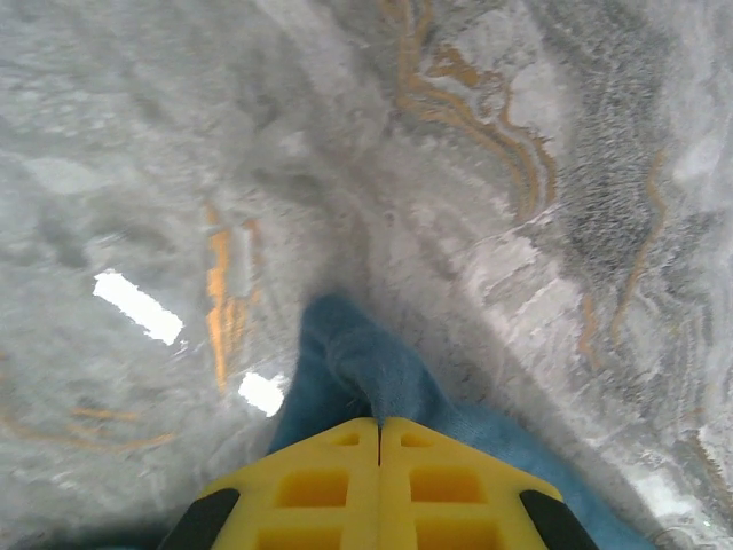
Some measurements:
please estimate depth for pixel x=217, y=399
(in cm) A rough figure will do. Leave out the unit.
13
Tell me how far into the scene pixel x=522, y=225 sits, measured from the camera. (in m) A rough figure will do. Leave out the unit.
0.13
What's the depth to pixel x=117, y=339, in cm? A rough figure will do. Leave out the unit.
12
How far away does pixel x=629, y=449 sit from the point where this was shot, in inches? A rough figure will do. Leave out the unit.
7
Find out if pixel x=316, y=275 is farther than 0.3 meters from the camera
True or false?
False
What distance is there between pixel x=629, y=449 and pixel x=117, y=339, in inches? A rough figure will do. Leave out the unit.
7
